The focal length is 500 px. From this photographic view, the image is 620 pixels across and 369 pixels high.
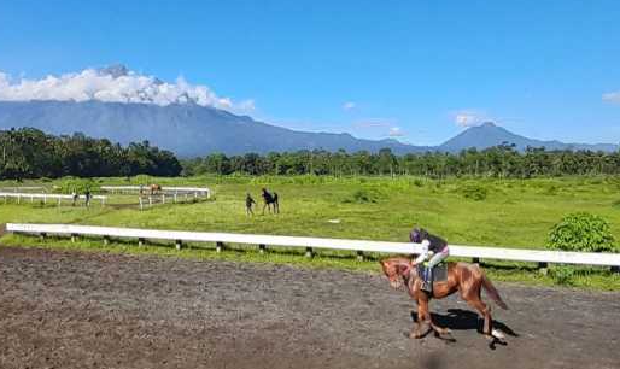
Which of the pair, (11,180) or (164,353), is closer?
(164,353)

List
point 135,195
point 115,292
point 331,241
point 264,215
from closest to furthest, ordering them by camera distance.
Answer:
point 115,292
point 331,241
point 264,215
point 135,195

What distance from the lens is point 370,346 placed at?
28.1ft

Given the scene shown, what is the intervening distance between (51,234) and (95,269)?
608 centimetres

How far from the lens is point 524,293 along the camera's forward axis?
12153 millimetres

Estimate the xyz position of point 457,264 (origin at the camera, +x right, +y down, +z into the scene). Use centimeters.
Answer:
(250, 138, 876)

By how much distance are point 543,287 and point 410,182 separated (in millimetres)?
55029

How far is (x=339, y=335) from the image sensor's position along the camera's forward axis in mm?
9066

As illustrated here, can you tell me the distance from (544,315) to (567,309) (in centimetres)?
81

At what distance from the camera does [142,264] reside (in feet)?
49.3

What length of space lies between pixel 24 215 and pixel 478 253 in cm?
2438

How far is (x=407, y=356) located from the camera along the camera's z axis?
8.17 m

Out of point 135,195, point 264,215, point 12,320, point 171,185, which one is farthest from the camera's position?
point 171,185

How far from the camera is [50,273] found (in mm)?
13749

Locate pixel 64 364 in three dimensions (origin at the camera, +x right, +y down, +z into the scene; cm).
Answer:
(-390, 287, 748)

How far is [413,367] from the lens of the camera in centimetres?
774

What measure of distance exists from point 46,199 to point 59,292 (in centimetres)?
2527

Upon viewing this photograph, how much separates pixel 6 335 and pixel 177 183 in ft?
192

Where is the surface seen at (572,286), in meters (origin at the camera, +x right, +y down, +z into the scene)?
(6.47, 2.55, 13.00)

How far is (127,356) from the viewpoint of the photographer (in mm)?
7916

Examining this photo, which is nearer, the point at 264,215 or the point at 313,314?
the point at 313,314

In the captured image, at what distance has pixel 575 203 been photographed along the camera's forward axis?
135ft
